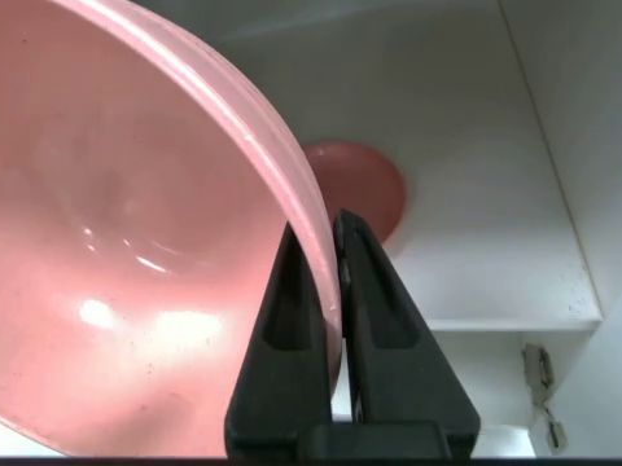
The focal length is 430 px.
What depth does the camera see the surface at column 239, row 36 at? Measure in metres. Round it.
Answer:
~0.63 m.
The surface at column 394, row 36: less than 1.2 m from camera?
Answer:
Yes.
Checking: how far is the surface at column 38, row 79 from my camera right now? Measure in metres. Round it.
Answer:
~0.12 m.
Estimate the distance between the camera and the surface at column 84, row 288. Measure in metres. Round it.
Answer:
~0.16 m.
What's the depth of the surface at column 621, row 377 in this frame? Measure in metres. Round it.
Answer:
~0.27 m.
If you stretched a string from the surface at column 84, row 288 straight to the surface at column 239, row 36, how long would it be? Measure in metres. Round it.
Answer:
~0.57 m.
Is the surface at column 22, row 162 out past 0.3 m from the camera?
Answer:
No.
